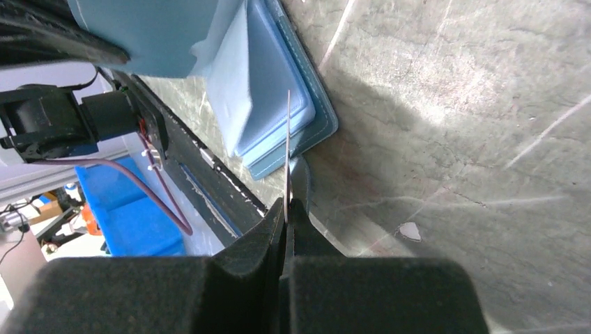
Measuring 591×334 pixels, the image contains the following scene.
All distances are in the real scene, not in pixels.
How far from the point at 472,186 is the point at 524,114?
0.094ft

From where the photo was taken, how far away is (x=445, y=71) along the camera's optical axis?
9.4 centimetres

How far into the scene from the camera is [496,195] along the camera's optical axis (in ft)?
0.314

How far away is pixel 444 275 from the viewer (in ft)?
0.104

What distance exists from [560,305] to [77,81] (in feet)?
2.613

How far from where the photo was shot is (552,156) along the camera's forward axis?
0.080 meters

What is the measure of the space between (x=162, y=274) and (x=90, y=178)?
0.719 meters

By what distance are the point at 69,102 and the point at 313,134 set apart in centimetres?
38.6

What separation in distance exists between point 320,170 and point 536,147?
0.098 m

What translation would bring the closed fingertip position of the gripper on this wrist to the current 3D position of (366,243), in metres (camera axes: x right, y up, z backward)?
(0.039, -0.022, -0.006)

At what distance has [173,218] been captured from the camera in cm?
38.3

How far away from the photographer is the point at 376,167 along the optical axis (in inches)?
5.16

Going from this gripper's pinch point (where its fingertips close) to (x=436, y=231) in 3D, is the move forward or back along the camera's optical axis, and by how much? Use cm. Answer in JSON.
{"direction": "back", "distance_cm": 3.1}

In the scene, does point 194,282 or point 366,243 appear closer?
point 194,282

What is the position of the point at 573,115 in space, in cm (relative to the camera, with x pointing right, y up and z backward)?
(6.7, 1.3, -7.4)

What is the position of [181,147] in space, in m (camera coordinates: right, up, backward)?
(-0.141, 0.022, -0.356)

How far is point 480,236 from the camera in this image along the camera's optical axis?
0.105 metres

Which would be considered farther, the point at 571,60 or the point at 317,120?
the point at 317,120

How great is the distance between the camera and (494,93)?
0.086m

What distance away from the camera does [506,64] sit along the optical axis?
0.265 ft

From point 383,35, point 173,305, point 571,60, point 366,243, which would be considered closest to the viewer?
point 173,305

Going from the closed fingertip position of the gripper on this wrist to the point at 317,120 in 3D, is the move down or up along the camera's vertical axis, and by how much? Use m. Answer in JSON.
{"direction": "up", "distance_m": 0.039}

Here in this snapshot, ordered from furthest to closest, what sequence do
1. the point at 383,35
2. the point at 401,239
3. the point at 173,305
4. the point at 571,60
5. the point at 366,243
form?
the point at 366,243
the point at 401,239
the point at 383,35
the point at 571,60
the point at 173,305

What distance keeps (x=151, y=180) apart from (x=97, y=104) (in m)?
0.234

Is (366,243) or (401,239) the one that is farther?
(366,243)

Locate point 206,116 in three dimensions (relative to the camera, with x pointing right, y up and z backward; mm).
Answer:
(-83, 43, -265)

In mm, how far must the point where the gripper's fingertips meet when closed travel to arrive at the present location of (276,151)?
33
